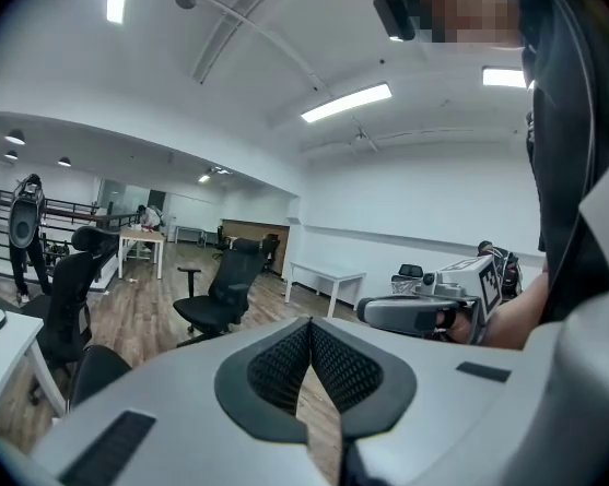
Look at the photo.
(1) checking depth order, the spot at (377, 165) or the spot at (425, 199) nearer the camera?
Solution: spot at (425, 199)
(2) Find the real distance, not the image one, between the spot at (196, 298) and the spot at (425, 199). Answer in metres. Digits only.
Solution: 3.23
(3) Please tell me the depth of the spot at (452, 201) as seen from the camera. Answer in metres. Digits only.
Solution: 1.89
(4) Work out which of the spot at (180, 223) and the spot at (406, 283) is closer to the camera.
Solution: spot at (406, 283)
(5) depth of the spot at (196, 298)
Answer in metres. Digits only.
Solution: 1.36
